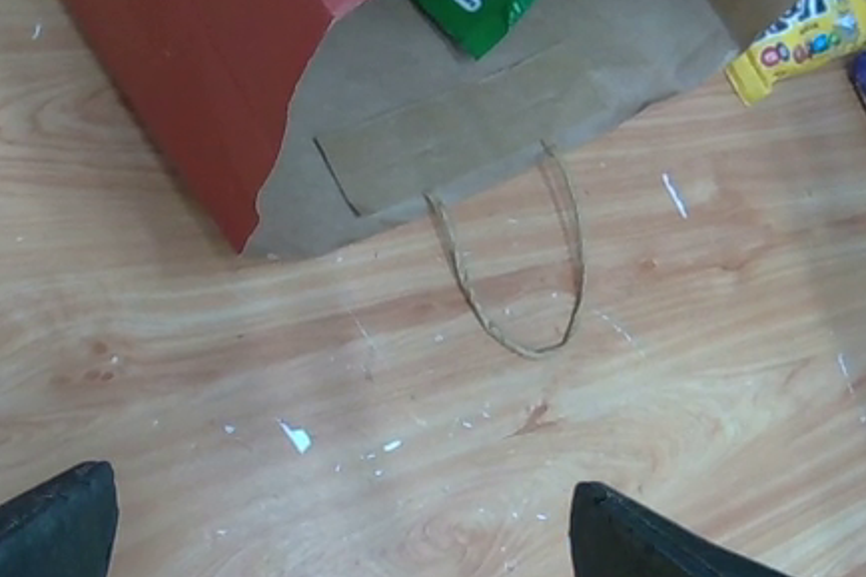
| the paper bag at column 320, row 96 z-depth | 0.35 metres |
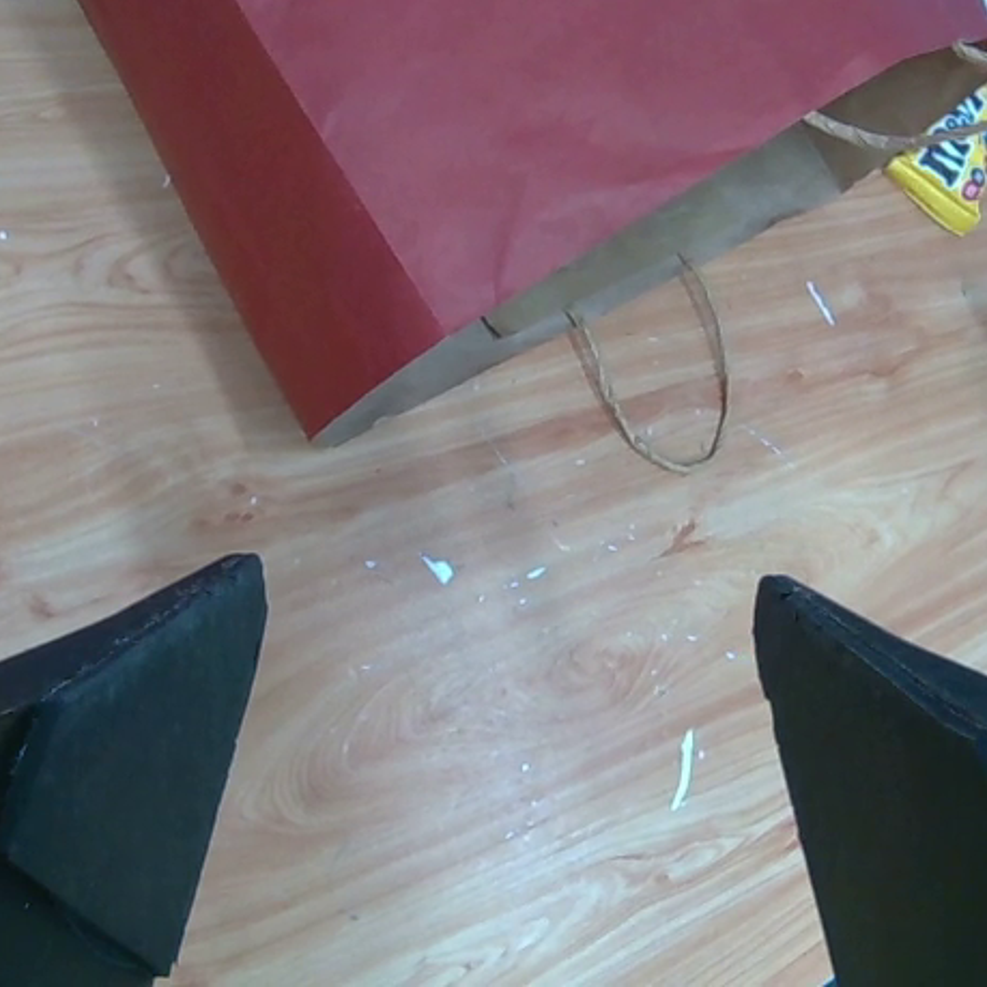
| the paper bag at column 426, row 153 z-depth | 0.23 metres |
